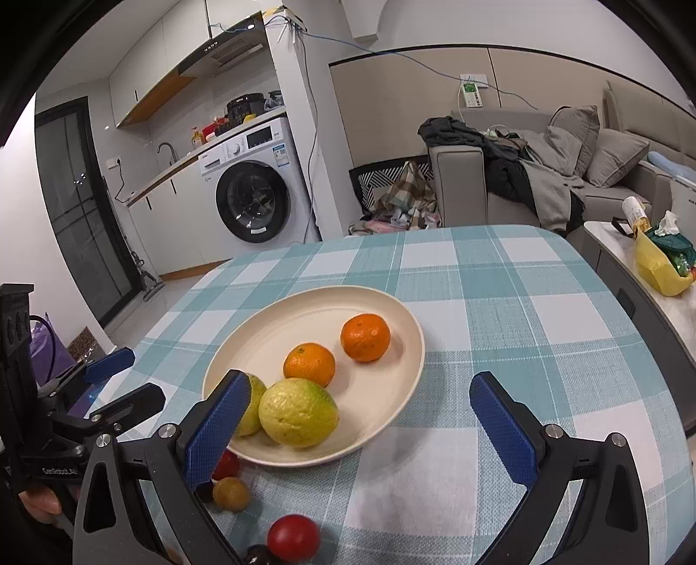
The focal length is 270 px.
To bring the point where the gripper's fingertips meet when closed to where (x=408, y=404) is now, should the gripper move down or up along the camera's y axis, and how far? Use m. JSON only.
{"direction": "down", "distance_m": 0.042}

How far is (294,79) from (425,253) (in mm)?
1427

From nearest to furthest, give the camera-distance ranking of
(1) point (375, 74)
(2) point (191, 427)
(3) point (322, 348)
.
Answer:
1. (2) point (191, 427)
2. (3) point (322, 348)
3. (1) point (375, 74)

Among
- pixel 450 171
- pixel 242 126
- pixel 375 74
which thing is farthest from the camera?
pixel 375 74

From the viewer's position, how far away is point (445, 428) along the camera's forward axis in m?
0.164

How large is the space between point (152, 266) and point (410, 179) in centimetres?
287.0

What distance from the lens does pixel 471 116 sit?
1529mm

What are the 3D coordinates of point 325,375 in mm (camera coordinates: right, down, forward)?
(-27, 58, 200)

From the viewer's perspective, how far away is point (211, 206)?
67.84 inches

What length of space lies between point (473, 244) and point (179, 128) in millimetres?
3087

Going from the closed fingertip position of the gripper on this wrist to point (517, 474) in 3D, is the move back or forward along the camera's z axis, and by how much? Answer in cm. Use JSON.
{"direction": "back", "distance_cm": 7.0}

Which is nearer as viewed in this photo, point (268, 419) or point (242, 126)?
point (268, 419)

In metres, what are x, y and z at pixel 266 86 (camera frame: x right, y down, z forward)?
(-0.796, -1.810, 1.609)

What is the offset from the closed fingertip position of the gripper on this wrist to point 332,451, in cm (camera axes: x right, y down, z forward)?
(-2.0, 6.6, 3.1)

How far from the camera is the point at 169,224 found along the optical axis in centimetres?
192.8

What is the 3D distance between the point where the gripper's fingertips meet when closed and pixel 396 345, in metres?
0.109

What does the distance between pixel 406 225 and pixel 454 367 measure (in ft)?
6.315

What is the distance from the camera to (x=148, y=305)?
2.017 metres

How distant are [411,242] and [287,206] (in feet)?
4.317

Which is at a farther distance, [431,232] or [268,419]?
[431,232]

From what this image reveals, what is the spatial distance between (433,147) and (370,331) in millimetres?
1310

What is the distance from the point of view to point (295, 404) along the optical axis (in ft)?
0.497

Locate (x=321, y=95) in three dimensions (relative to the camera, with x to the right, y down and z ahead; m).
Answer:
(-0.260, -1.370, 1.385)

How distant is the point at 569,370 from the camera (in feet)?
0.543

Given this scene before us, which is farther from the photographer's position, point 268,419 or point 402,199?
point 402,199

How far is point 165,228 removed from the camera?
6.468ft

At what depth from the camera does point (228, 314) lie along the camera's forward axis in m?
0.361
